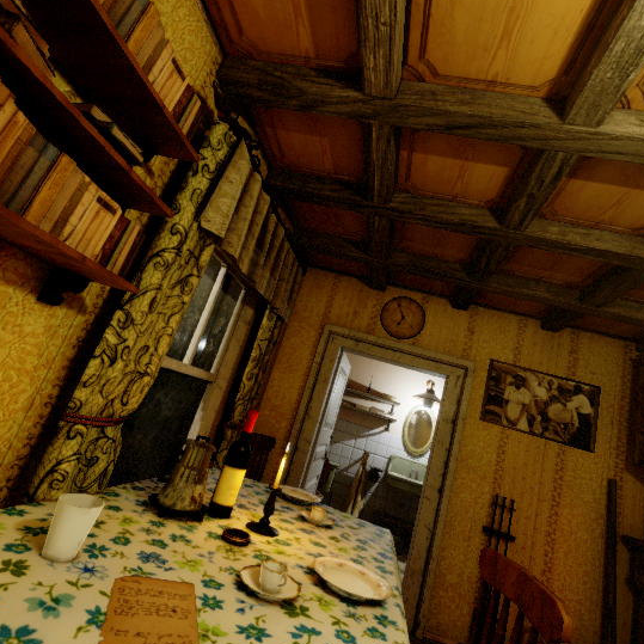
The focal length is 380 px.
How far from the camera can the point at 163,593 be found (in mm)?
1027

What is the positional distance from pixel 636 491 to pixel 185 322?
387cm

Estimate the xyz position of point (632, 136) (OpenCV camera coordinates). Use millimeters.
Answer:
(1250, -747, 1467)

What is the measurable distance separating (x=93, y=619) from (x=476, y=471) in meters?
3.26

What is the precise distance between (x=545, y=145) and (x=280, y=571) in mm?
1972

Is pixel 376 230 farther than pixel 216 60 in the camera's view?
Yes

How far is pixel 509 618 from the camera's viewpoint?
10.2 feet

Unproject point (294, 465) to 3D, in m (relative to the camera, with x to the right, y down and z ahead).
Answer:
(-0.25, 1.34, 3.66)

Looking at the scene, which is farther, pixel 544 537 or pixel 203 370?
pixel 544 537

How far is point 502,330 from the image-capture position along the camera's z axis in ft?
12.2

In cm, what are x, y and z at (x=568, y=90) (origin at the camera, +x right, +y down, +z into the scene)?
(101, -95, 149)

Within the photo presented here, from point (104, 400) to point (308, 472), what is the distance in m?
2.65

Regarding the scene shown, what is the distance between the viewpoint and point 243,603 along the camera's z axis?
1091mm

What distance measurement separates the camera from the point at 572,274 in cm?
279

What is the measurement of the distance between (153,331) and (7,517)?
2.50 feet

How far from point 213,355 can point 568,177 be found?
2.42 meters

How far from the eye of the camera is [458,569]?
10.7 ft

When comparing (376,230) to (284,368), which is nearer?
(376,230)

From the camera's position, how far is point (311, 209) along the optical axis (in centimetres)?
307

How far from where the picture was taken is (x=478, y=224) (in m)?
2.35

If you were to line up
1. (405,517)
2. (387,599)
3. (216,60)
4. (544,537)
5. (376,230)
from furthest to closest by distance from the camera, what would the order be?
(405,517), (544,537), (376,230), (216,60), (387,599)

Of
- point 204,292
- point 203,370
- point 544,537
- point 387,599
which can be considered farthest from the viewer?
point 544,537

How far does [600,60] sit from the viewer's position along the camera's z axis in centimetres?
125
